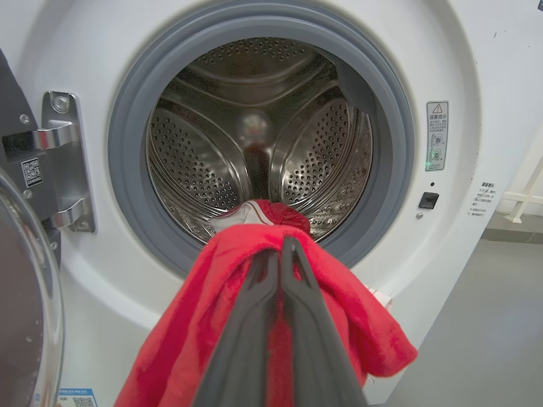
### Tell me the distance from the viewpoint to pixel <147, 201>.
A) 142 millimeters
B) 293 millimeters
B)

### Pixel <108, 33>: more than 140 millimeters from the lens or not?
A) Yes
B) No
A)

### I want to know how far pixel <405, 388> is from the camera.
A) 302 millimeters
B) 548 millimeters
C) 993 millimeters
B)

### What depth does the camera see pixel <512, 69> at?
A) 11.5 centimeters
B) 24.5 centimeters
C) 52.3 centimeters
B)

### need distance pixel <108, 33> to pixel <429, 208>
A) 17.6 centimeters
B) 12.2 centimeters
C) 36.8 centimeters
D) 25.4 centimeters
C)

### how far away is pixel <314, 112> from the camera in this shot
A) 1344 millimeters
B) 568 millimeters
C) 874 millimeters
B)

